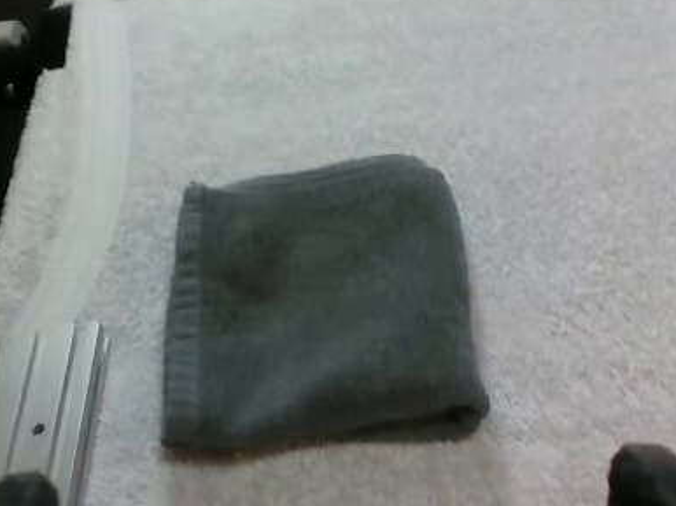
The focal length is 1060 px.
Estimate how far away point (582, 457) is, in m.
0.428
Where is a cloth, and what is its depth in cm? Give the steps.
Position in the image: (319, 316)
Edges: (168, 312), (467, 295)
Size in pixels = √((467 - 168)² + (312 - 295)²) = 299 px
Real size ≈ 13.4 cm
Depth = focal length · real size / size in pixels = 1060 · 13.4 / 299 = 47.5 cm
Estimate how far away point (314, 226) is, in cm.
51.1
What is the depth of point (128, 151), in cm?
61.1
